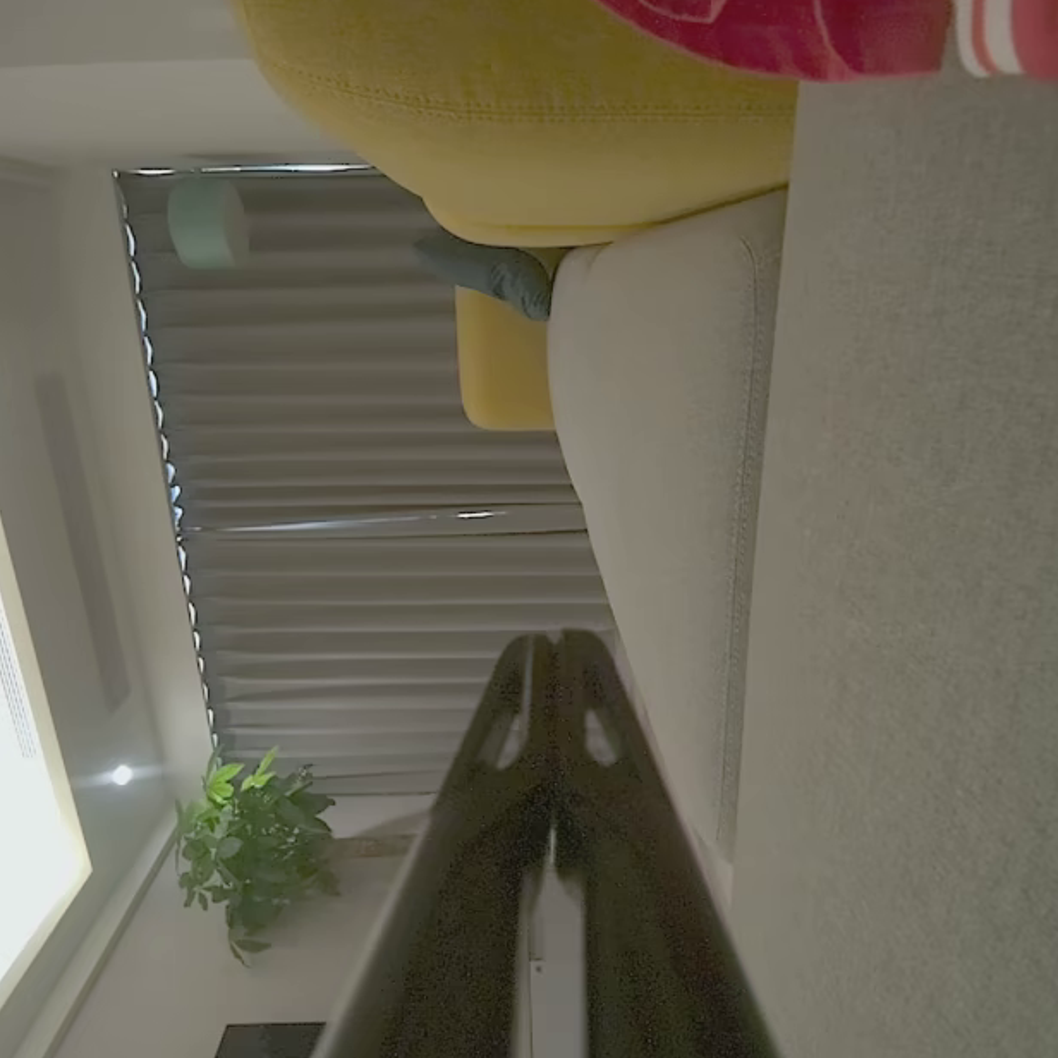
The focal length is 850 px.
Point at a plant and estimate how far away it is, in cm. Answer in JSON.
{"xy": [251, 826], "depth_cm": 348.0}
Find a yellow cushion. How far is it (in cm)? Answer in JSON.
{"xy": [565, 134], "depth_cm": 50.4}
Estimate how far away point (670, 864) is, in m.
0.069
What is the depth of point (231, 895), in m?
3.432
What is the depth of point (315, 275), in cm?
351.4
